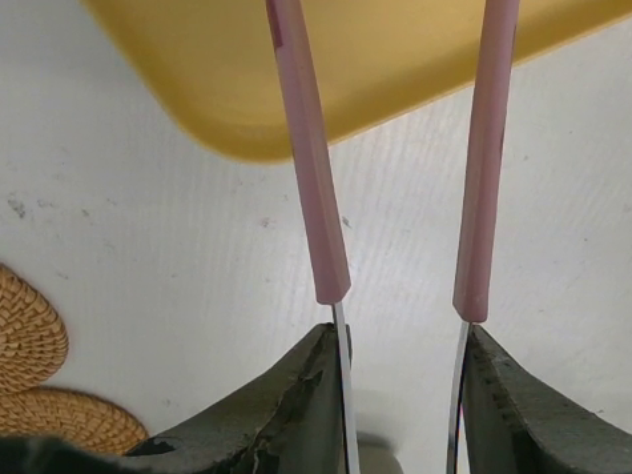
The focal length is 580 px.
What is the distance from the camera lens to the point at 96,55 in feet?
0.703

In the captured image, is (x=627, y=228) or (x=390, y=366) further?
(x=390, y=366)

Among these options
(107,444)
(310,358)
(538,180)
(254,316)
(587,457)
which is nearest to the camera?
(587,457)

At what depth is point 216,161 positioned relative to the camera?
24.1 centimetres

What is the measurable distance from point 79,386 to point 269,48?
0.221 m

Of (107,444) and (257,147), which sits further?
(107,444)

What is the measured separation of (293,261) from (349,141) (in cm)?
6.8

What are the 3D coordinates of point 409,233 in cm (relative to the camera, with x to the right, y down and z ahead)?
(4.4, -0.1, 26.6)

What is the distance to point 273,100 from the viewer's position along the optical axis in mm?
221

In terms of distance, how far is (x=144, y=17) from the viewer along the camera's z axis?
201mm

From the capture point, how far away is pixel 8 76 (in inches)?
8.62

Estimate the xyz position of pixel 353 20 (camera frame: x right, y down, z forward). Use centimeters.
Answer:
(1.3, -7.3, 20.1)

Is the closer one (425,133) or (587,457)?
(587,457)

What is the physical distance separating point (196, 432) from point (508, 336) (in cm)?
26.7

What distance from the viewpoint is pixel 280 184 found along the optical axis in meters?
0.248

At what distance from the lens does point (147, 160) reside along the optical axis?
0.240 m

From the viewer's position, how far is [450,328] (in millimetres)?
308

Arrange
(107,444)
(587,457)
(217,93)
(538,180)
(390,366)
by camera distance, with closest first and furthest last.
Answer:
(587,457) → (217,93) → (538,180) → (390,366) → (107,444)

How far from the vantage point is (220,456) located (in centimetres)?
6.6

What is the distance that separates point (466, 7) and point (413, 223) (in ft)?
0.322

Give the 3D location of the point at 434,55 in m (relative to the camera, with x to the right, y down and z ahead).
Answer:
(0.043, -0.065, 0.207)

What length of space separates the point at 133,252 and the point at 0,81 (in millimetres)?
84
